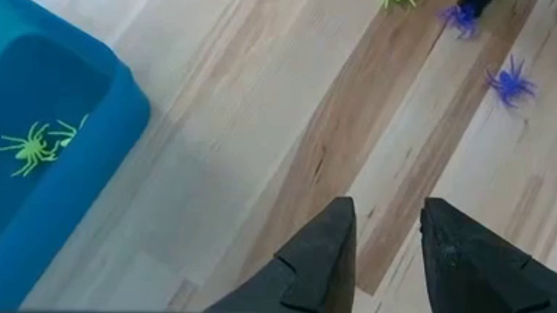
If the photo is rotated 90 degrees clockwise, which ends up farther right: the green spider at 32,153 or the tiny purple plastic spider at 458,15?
the tiny purple plastic spider
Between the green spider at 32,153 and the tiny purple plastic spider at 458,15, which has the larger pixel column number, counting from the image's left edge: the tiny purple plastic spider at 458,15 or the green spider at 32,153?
the tiny purple plastic spider
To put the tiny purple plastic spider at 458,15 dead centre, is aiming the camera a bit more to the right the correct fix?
yes
